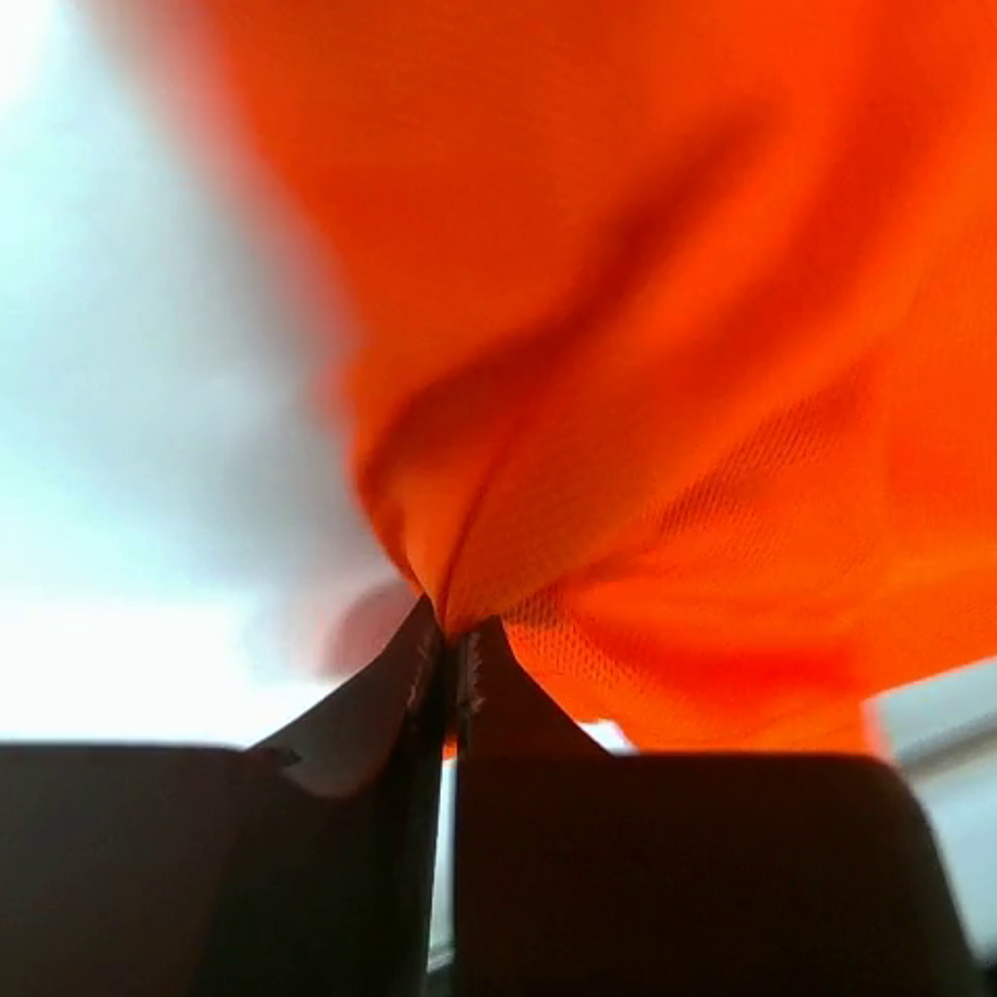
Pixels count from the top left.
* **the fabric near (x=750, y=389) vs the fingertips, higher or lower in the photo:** higher
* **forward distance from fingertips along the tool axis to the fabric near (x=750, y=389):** 0.02 m
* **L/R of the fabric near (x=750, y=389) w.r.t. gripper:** right
